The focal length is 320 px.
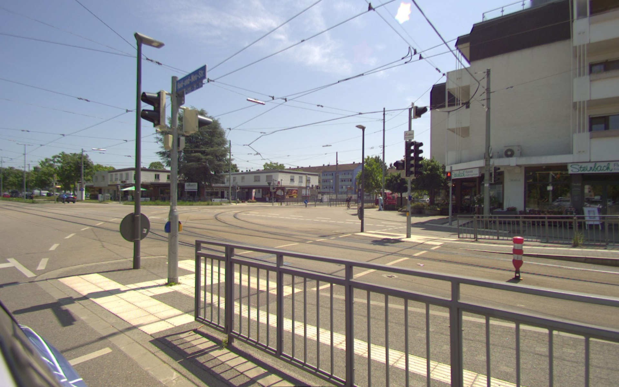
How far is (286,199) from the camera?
71905 millimetres

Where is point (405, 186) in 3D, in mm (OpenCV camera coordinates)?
(10986, -611, 35231)

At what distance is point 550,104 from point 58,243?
23.5m

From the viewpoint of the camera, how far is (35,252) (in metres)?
7.75

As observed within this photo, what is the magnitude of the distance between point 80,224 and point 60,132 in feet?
34.0

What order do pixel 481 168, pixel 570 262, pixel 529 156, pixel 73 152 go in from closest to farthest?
pixel 570 262 < pixel 529 156 < pixel 481 168 < pixel 73 152

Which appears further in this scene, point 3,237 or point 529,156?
point 529,156

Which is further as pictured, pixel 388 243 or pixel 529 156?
pixel 529 156

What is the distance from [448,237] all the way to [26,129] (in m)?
26.0

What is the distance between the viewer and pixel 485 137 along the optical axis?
20.1 meters

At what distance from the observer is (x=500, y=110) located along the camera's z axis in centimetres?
1963

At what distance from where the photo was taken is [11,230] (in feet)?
40.4

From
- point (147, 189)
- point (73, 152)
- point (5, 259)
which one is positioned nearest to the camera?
point (5, 259)

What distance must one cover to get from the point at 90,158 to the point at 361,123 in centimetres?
7813

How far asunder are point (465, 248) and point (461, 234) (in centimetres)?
451

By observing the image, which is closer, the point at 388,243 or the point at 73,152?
the point at 388,243

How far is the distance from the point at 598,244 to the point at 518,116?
1182cm

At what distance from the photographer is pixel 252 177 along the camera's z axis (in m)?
75.4

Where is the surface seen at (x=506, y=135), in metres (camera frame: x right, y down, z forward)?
(12.17, -3.34, 19.39)

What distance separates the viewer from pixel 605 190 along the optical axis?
1677 cm

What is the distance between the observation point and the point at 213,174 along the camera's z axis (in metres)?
63.7

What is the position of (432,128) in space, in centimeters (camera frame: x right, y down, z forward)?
(1278, -625, 3216)

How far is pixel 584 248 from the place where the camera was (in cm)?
874
